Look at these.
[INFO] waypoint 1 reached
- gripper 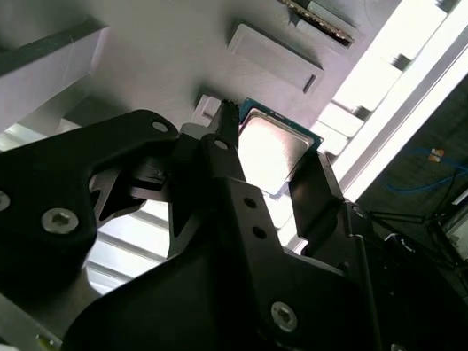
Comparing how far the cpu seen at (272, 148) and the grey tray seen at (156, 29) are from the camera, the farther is the grey tray.
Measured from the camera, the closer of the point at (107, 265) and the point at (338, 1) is the point at (338, 1).
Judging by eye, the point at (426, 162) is 122.5 cm from the camera.
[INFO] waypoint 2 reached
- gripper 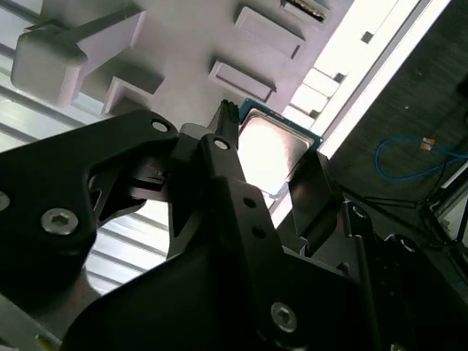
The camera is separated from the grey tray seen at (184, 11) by 27.8 cm.
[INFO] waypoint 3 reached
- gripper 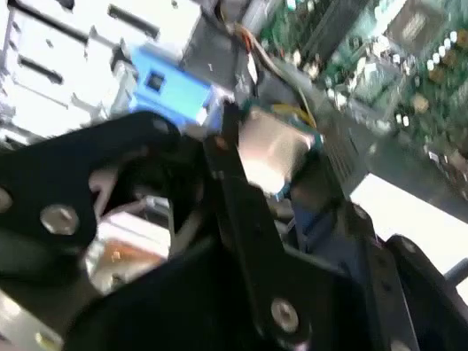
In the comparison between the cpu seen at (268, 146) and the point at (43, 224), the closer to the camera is the point at (43, 224).
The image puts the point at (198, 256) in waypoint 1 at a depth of 8.0 cm.
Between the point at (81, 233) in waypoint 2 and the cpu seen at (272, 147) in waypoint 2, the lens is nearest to the point at (81, 233) in waypoint 2.
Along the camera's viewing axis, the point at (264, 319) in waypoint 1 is 6.4 cm out.
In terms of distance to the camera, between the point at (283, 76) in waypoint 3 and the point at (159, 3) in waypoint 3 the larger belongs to the point at (283, 76) in waypoint 3.
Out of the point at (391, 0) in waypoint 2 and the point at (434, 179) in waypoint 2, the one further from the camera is the point at (434, 179) in waypoint 2.
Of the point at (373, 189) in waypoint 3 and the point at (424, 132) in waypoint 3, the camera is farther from the point at (424, 132) in waypoint 3.
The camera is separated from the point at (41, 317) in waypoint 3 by 6.1 cm.
